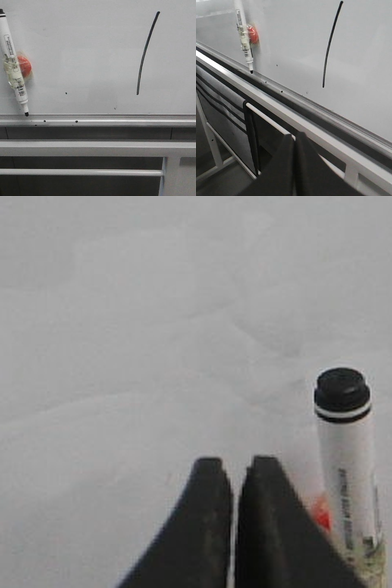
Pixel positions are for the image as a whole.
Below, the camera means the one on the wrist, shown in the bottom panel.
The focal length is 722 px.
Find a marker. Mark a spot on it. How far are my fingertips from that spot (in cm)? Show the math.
Where the fingertips would meet: pixel (233, 508), depth ≈ 11.6 cm
Marker: pixel (347, 472), depth ≈ 20.4 cm
Forward = object depth − fingertip depth = 20.4 − 11.6 = 8.8 cm
Right of the fingertips ≈ 3.2 cm
Down from the fingertips ≈ 1.5 cm
Total distance = √(forward² + right² + down²) = √(8.8² + 3.2² + 1.5²) = 9.5 cm
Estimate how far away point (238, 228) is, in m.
0.191
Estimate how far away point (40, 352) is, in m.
0.180
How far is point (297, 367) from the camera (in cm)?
21.4
